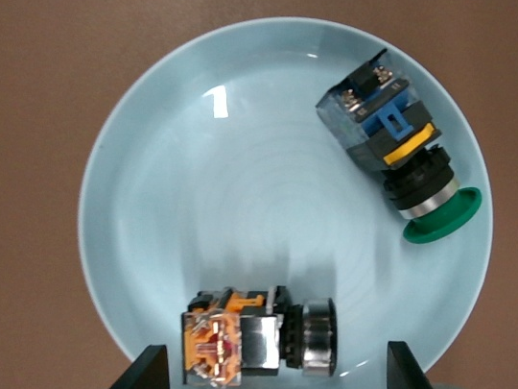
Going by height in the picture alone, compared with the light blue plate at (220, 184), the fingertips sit lower.
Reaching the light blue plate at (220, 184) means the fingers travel 1.2 inches left, 2.9 inches up and 0.8 inches forward.
